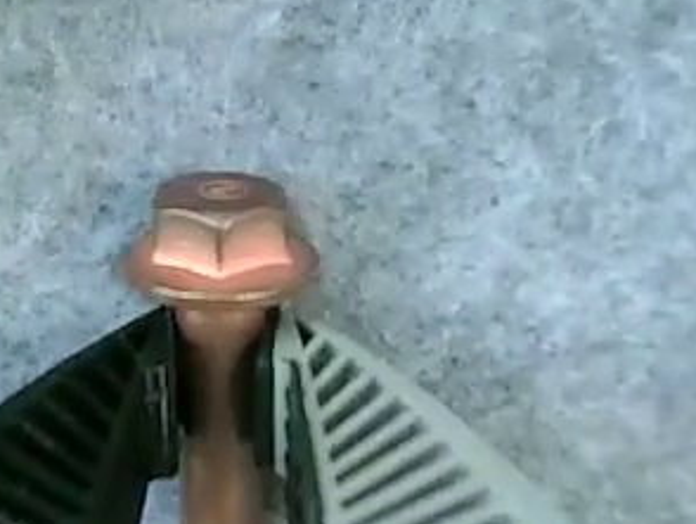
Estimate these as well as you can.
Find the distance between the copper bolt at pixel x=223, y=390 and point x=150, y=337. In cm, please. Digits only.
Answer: 1.0
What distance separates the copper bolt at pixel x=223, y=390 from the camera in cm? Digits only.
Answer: 11.5
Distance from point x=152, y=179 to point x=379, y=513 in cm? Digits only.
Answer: 4.7
